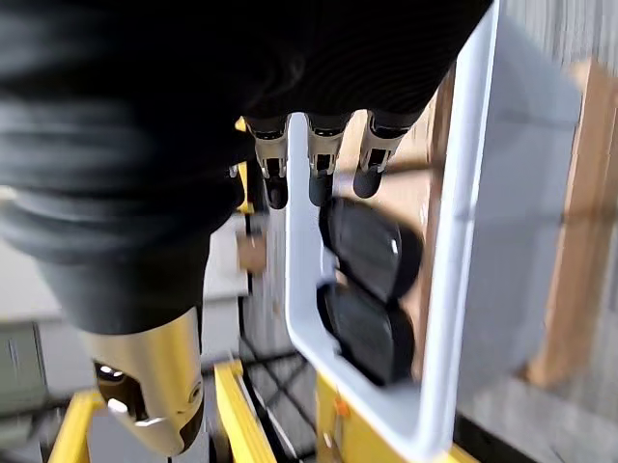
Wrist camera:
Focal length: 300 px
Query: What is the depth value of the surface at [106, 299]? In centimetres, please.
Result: The surface at [106, 299] sits about 6.1 centimetres away.
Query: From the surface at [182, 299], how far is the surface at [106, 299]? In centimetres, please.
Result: Looks like 1.4 centimetres.
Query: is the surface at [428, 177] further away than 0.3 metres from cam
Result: Yes.
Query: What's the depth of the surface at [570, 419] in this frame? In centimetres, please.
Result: Somewhere near 55.7 centimetres.
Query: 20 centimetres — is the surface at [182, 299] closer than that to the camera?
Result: Yes.
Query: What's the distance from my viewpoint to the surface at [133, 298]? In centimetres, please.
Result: Approximately 6.2 centimetres.
